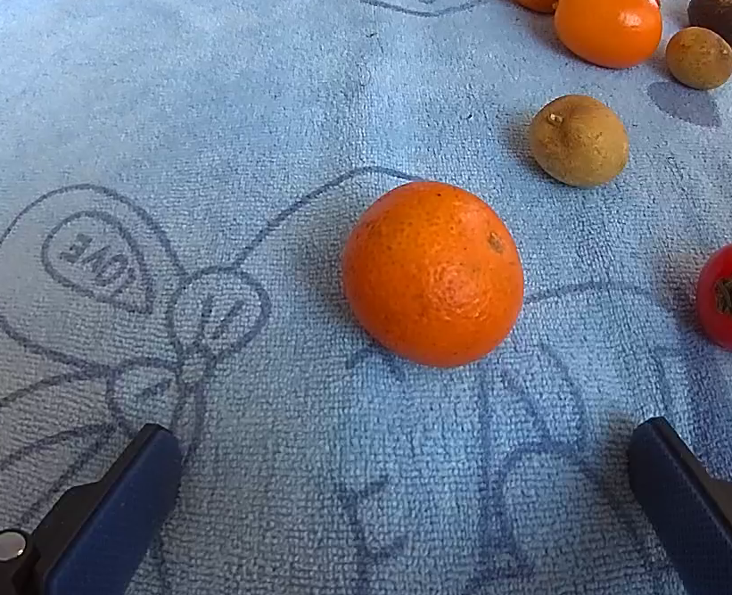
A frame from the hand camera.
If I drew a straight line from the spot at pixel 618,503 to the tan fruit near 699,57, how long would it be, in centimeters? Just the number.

15.9

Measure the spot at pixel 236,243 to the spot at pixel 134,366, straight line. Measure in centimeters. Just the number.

4.2

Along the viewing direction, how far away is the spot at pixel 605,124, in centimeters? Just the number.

13.3

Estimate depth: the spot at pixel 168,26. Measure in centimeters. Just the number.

20.8

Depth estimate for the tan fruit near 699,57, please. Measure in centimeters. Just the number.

15.9

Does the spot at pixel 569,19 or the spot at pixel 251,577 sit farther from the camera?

spot at pixel 569,19

